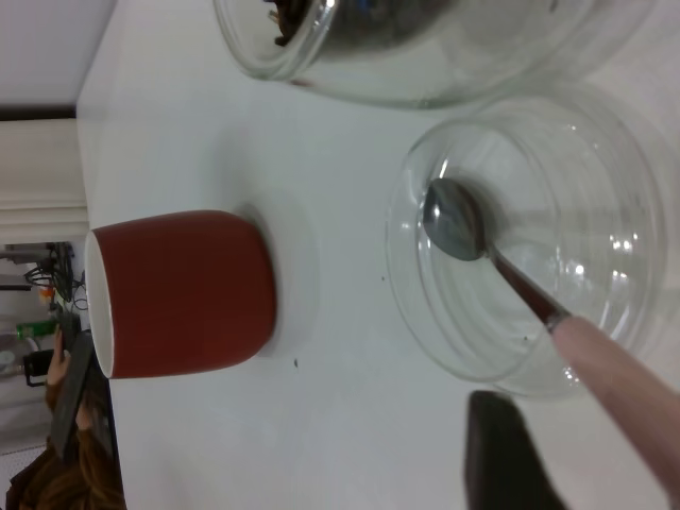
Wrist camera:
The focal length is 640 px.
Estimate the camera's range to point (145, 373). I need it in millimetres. 340 millimetres, roughly.
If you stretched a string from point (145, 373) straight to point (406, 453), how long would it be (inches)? They're about 5.9 inches apart.
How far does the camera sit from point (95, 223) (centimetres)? Approximately 87.5 centimetres.
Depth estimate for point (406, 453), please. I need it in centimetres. Maybe 26.5 centimetres.
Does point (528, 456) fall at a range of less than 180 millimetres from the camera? Yep.
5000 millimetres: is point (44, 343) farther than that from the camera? Nope.
